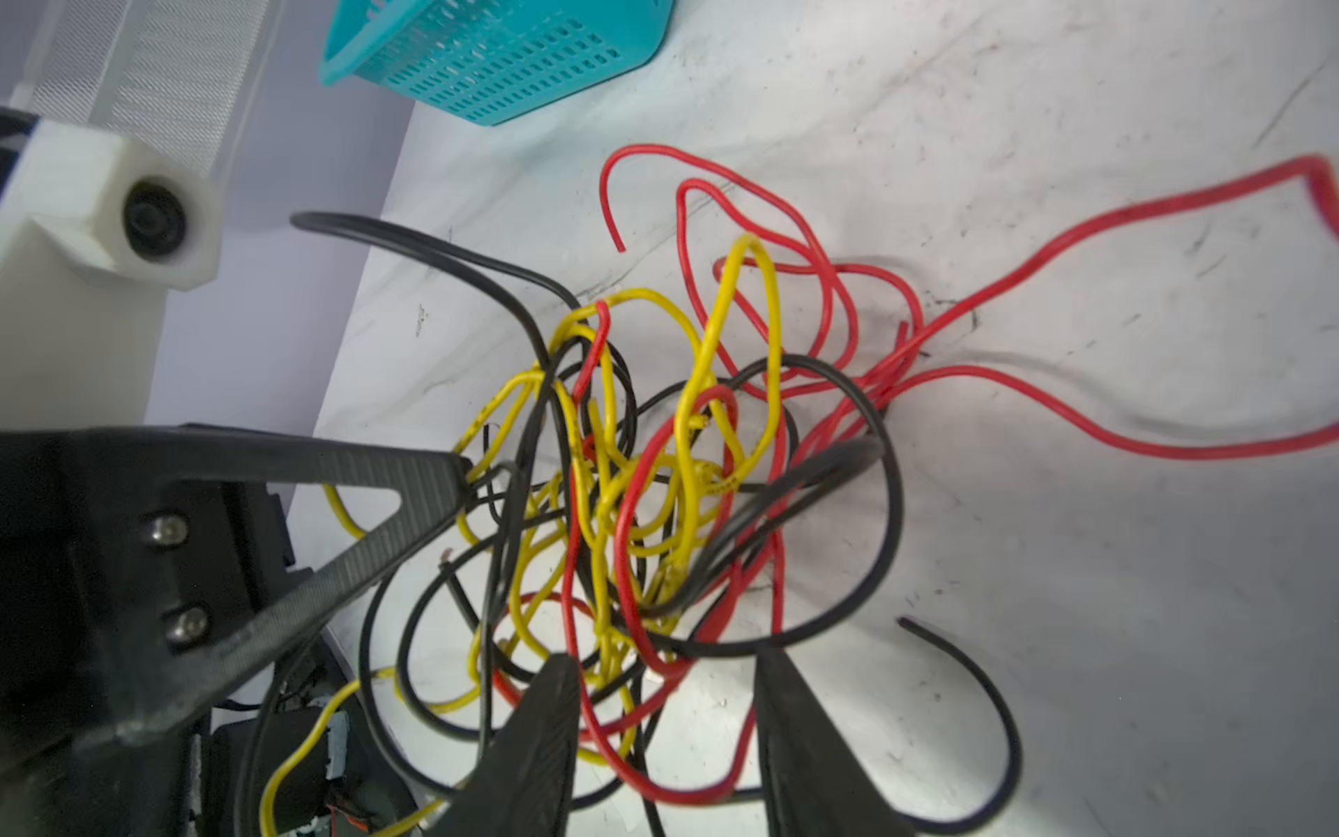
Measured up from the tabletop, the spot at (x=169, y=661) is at 135 mm.
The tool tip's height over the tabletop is 78 mm.
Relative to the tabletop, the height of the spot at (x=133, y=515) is 147 mm.
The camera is 161 mm above the tabletop.
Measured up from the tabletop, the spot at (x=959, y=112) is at 0 mm.
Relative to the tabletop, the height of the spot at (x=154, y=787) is 99 mm.
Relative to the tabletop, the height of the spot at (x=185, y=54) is 161 mm.
